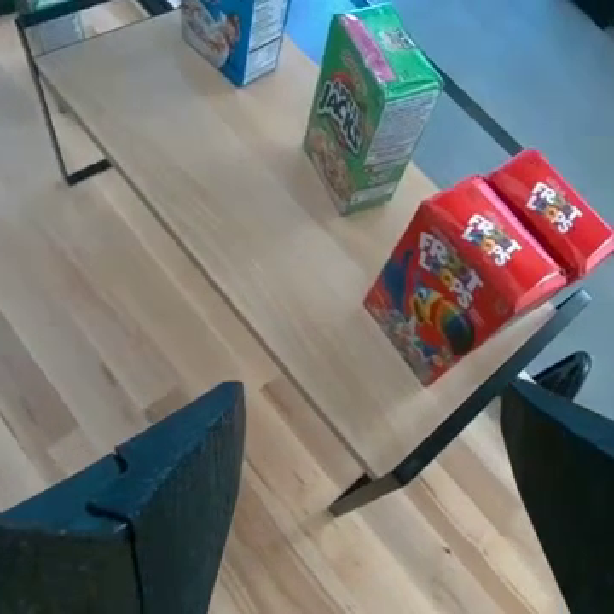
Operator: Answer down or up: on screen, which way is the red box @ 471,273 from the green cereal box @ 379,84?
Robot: down
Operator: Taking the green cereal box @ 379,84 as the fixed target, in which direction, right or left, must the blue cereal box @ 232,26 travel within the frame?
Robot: right
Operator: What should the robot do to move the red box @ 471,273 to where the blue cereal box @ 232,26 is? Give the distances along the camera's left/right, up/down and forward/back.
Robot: 5.7 in to the left, 7.6 in up and 5.0 in forward
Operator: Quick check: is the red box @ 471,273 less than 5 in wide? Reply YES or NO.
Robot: YES
